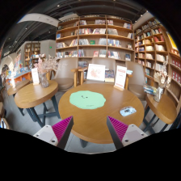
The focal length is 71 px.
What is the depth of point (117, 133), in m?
0.08
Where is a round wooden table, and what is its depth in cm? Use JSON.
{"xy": [97, 121], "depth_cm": 31.5}
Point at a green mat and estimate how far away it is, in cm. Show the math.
Pixel: (87, 99)
Edges: (69, 99), (105, 99)
Size in pixels = 105 − 69 = 36 px
True size ≈ 24.6 cm
Depth = focal length × true size ÷ size in pixels = 71 × 24.6 ÷ 36 = 48.5 cm
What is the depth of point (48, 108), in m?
1.10
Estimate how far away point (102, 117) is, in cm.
33.7
